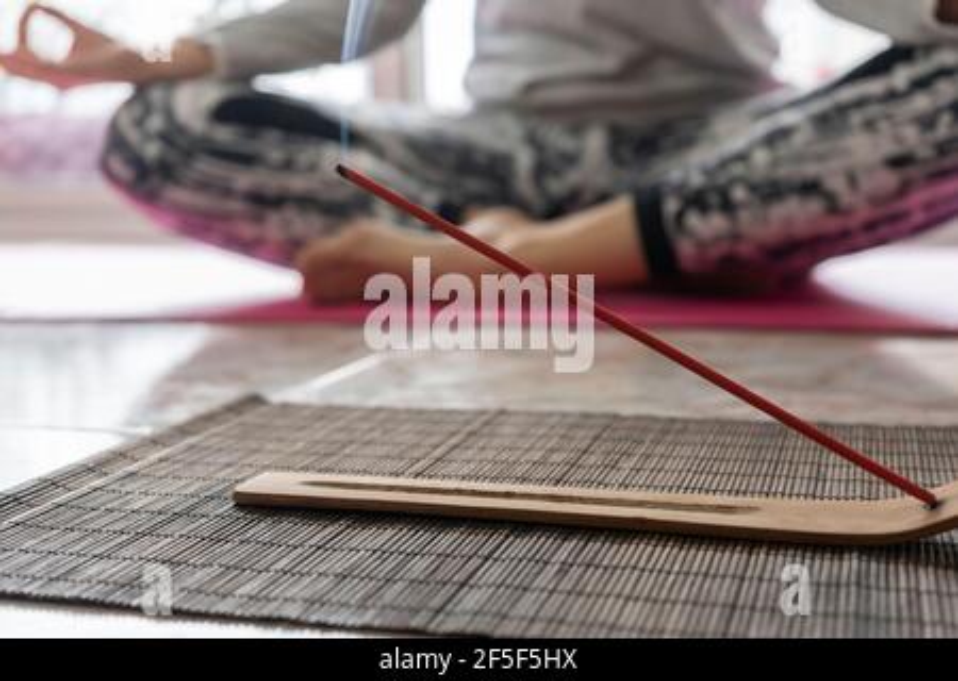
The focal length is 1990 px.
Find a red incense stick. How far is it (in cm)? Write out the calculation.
Pixel: (648, 341)
Endpoints: (337, 167), (937, 503)
Span in pixels = √((937 - 337)² + (503 - 167)²) = 688 px
True span ≈ 20.5 cm
Distance = focal length · true span / span in pixels = 1990 · 20.5 / 688 = 59.3 cm
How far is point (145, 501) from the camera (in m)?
0.625
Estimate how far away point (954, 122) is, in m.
0.889
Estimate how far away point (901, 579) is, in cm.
56.6
